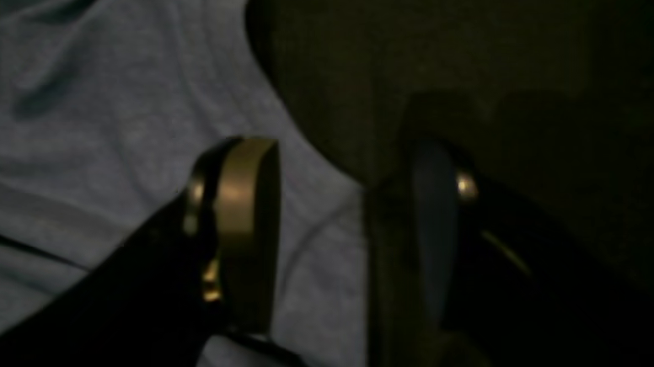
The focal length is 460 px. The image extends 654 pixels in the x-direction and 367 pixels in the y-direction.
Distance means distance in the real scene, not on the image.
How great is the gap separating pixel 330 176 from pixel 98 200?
13.3 centimetres

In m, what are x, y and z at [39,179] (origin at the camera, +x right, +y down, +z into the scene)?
(-0.165, -0.002, 0.270)

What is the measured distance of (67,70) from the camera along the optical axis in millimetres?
265

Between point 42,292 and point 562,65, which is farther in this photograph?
point 42,292

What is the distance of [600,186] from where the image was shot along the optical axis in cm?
18.2

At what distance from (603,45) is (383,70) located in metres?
0.092

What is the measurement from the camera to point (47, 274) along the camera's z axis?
0.886ft

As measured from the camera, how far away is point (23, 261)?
10.89 inches

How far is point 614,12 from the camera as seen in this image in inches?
7.22

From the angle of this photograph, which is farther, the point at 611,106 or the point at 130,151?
the point at 130,151

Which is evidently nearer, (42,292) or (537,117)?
(537,117)

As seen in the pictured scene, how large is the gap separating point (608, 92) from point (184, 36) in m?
0.196

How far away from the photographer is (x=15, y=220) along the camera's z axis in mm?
274

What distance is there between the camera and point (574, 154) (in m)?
0.186

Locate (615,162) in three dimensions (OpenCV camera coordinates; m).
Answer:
(0.116, -0.008, 0.181)

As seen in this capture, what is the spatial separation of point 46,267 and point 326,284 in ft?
0.556

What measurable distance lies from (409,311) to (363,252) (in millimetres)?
32

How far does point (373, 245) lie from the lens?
210mm

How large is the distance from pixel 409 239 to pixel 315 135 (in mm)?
66

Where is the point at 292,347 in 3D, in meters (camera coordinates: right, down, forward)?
(-0.016, 0.077, 0.218)

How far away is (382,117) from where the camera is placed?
21.2cm
